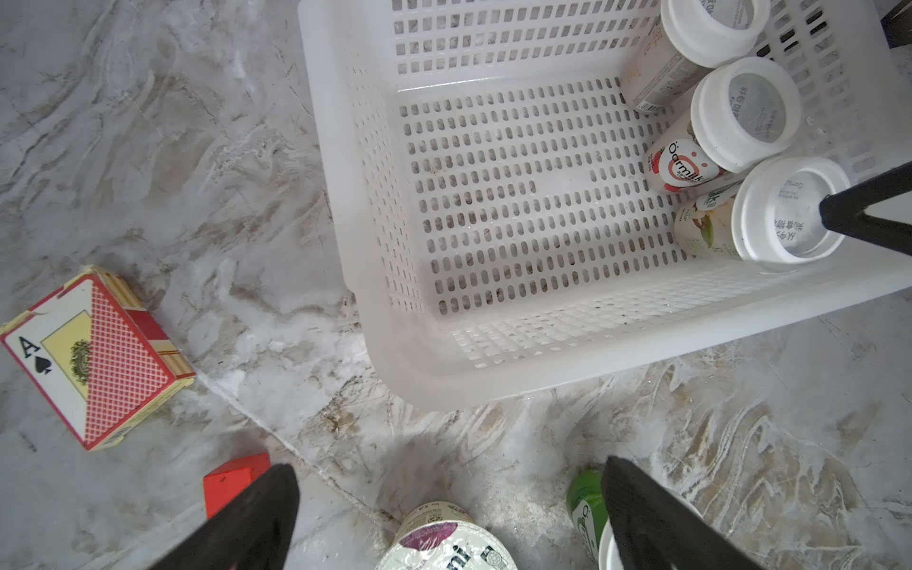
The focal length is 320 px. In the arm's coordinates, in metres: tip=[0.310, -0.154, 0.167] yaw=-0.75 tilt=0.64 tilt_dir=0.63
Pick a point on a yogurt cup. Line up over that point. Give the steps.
Yogurt cup: at (438, 541)
Going straight down, the gripper lands at: (424, 398)
Offset right in the picture ≈ 0.006 m
Offset up in the picture ≈ -0.067 m
Picture right, in the arm's axes = (cos(yaw), sin(yaw)) = (cos(-0.75), sin(-0.75)) = (0.732, -0.682)
Picture up, in the arm's axes = (-sin(yaw), cos(yaw)) = (0.682, 0.732)
Move = offset right × picture right + offset up × picture up = 0.006 × (0.732, -0.682) + (-0.067) × (0.682, 0.732) = (-0.041, -0.053) m
New position = tip + move = (0.310, -0.154) + (-0.041, -0.053) = (0.269, -0.207) m
Length of the move = √((-0.041)² + (-0.053)²) = 0.067 m
Already lined up (within 0.02 m)? 0.067 ≥ 0.02, so no
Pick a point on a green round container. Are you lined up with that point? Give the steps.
Green round container: at (587, 511)
Going straight down, the gripper lands at: (424, 398)
Offset right in the picture ≈ 0.110 m
Offset up in the picture ≈ -0.068 m
Picture right, in the arm's axes = (cos(yaw), sin(yaw)) = (cos(-0.75), sin(-0.75)) = (0.732, -0.682)
Picture up, in the arm's axes = (-sin(yaw), cos(yaw)) = (0.682, 0.732)
Move = offset right × picture right + offset up × picture up = 0.110 × (0.732, -0.682) + (-0.068) × (0.682, 0.732) = (0.034, -0.125) m
New position = tip + move = (0.310, -0.154) + (0.034, -0.125) = (0.344, -0.279) m
Length of the move = √(0.034² + (-0.125)²) = 0.130 m
Lined up (within 0.02 m)? 0.130 ≥ 0.02, so no
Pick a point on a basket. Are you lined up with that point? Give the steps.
Basket: at (524, 281)
Going straight down, the gripper lands at: (424, 398)
Offset right in the picture ≈ 0.079 m
Offset up in the picture ≈ 0.084 m
Picture right, in the arm's axes = (cos(yaw), sin(yaw)) = (cos(-0.75), sin(-0.75)) = (0.732, -0.682)
Picture up, in the arm's axes = (-sin(yaw), cos(yaw)) = (0.682, 0.732)
Move = offset right × picture right + offset up × picture up = 0.079 × (0.732, -0.682) + 0.084 × (0.682, 0.732) = (0.115, 0.008) m
New position = tip + move = (0.310, -0.154) + (0.115, 0.008) = (0.425, -0.146) m
Length of the move = √(0.115² + 0.008²) = 0.115 m
Lined up (within 0.02 m)? 0.115 ≥ 0.02, so no
